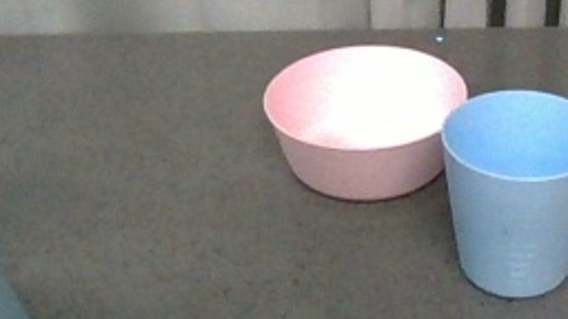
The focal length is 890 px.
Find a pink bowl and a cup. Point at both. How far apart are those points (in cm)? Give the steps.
Pink bowl: at (356, 114), depth ~ 58.0 cm
Cup: at (524, 151), depth ~ 46.0 cm
Offset across the image ~ 9.9 cm
Depth offset = 58.0 - 46.0 = 12.0 cm
Distance = sqrt(offset across the image**2 + depth offset**2) = sqrt(9.9**2 + 12.0**2) = 15.6 cm
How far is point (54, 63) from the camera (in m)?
0.66
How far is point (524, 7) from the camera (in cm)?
70.1
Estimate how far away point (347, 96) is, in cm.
58.1
